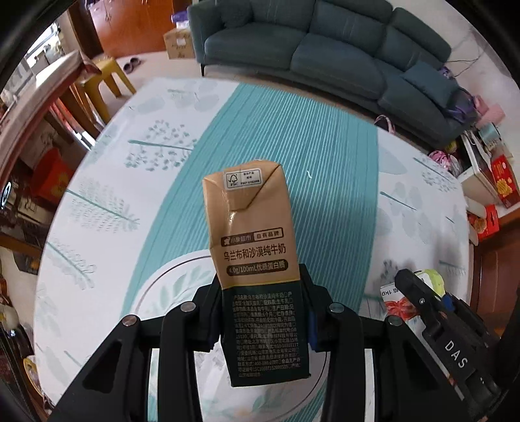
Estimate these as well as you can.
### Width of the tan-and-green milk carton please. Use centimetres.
3.6

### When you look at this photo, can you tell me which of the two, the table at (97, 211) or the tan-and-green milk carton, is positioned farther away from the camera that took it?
table

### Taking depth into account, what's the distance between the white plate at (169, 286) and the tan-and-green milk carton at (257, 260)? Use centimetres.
12.3

